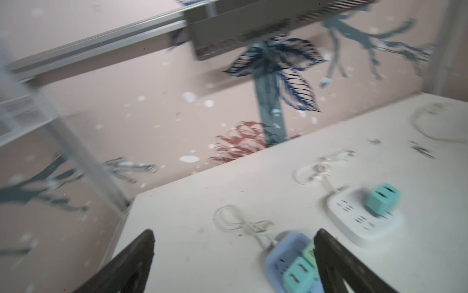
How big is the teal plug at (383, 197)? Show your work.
Physical size ≈ 5.4 cm
Edges: (374, 212), (392, 186)
Apparent size = sqrt((392 - 374)^2 + (212 - 186)^2) = 32 px
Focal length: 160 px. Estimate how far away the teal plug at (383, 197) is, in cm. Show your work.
Depth = focal length * physical size / apparent size = 160 * 5.4 / 32 = 27.0 cm
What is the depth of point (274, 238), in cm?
34.6
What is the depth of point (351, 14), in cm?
48.9
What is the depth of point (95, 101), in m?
0.451
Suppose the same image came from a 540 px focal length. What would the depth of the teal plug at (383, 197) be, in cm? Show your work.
Depth = focal length * physical size / apparent size = 540 * 5.4 / 32 = 91.1 cm
